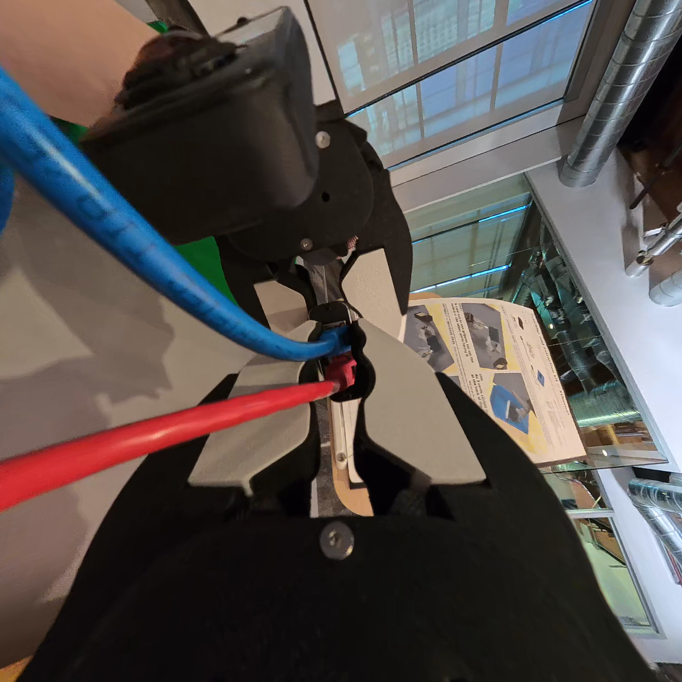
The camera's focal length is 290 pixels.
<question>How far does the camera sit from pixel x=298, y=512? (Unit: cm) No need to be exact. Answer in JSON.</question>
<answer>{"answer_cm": 45}</answer>
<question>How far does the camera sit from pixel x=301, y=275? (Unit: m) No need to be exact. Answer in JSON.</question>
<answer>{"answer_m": 0.18}</answer>
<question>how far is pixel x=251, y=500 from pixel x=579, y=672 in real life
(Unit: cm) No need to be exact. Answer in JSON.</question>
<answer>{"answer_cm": 6}</answer>
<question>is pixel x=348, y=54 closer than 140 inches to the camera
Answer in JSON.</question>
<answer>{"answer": true}</answer>
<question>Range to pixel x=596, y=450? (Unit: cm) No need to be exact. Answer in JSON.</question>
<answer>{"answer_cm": 307}</answer>
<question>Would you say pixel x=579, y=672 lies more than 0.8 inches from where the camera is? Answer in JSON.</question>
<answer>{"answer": true}</answer>
